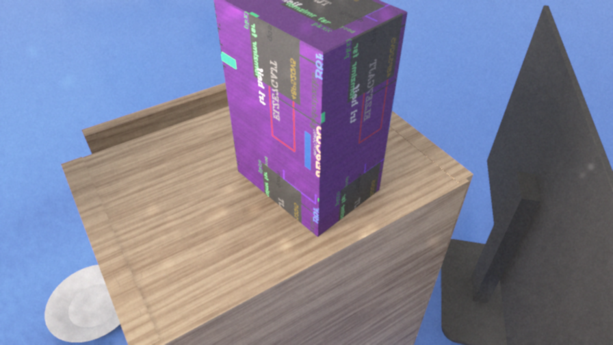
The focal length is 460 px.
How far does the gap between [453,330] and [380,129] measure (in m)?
0.594

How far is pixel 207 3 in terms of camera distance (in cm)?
173.8

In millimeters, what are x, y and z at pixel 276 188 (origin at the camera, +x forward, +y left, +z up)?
(349, 22, -12)

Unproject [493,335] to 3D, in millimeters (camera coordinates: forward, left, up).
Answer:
(785, -316, -276)

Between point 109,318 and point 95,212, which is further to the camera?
point 109,318

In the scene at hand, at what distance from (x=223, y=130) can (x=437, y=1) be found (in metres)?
1.558

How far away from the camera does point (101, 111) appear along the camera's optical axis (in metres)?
1.255

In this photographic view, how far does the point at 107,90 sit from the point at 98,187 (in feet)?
3.484

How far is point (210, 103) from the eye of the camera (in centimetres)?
51.2

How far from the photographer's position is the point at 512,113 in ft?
2.789

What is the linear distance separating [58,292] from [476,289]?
748 millimetres

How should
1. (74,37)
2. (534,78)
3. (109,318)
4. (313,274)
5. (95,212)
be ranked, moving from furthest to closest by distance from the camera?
(74,37) > (109,318) > (534,78) > (95,212) > (313,274)

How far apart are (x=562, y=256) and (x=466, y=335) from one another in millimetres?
297

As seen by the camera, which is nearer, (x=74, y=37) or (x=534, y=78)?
(x=534, y=78)

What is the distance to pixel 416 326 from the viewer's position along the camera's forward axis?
546 mm

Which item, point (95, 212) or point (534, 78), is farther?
point (534, 78)

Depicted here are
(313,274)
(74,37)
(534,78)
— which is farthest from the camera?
(74,37)

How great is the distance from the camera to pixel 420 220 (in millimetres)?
375

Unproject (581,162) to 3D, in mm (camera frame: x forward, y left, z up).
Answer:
(535, -316, 11)

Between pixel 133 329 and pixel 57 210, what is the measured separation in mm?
832

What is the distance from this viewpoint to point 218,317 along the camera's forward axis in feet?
0.971

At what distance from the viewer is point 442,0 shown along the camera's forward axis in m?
1.755

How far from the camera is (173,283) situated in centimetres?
31.1
